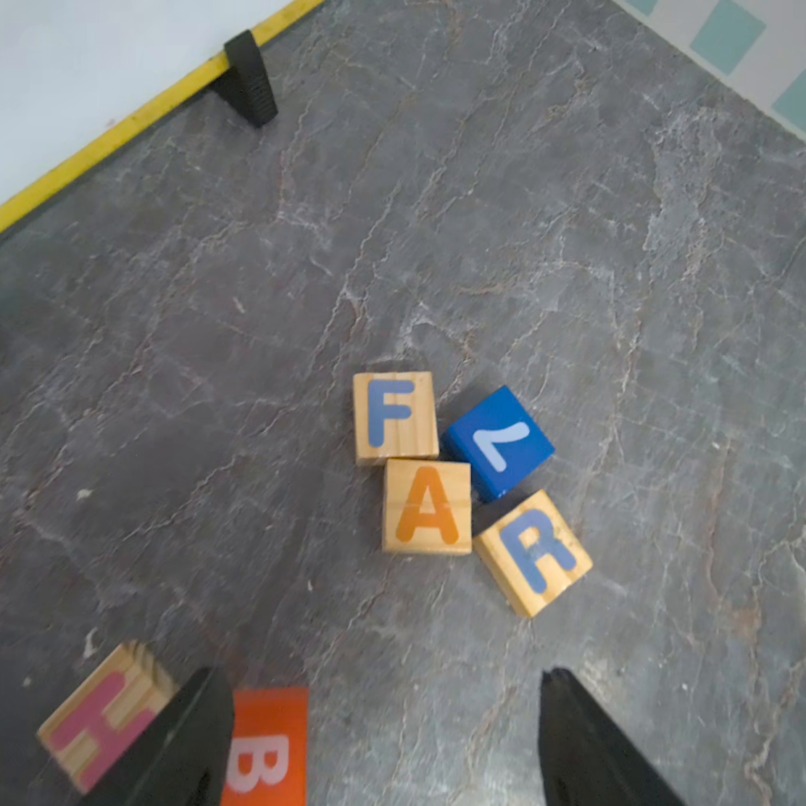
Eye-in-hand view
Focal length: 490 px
**Question:** gripper has to go left to reach the block near (426, 505)? (yes/no)
**Answer:** no

**Question:** How far must the end effector move forward until its tips are level with the block near (426, 505)? I need it in centimeters.
**Answer:** 7.5 cm

